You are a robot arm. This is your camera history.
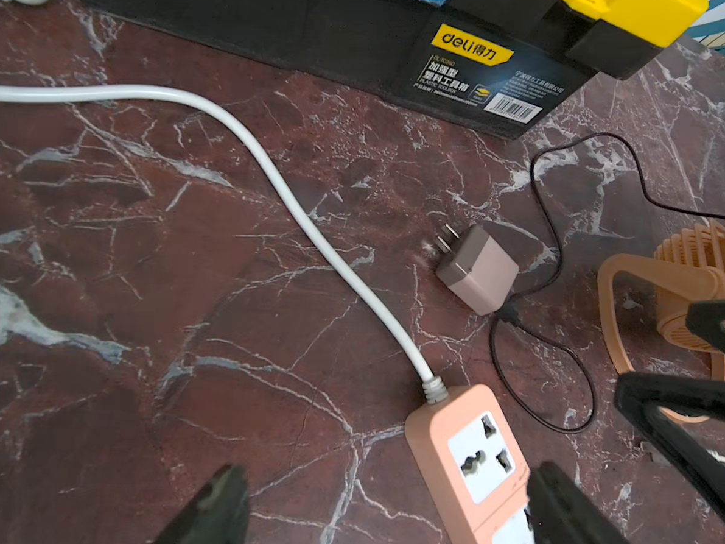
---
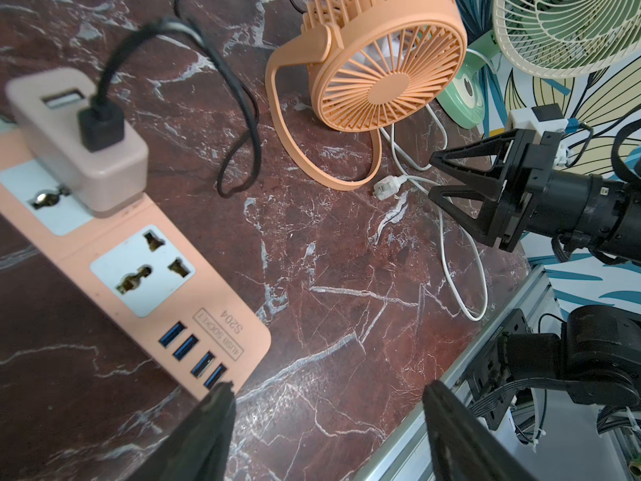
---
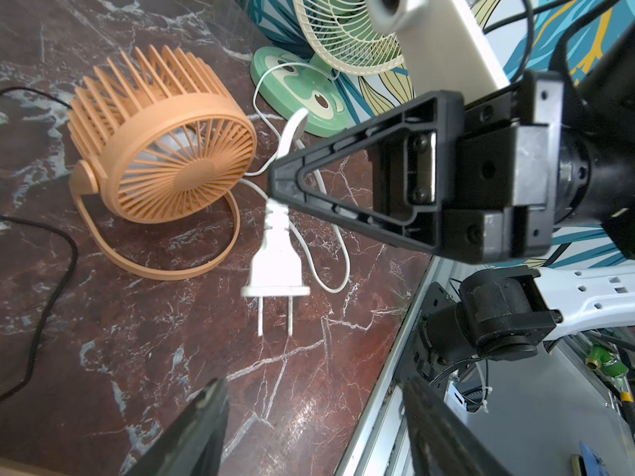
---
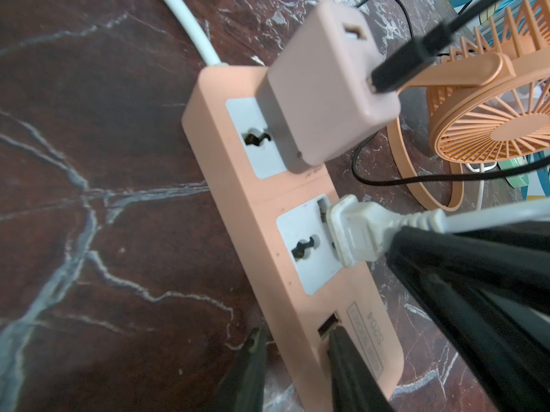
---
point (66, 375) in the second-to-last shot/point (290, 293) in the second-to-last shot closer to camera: Point (290, 293) in the second-to-last shot
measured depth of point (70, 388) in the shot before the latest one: 185mm
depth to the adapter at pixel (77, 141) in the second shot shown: 101mm
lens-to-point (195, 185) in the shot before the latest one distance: 240mm
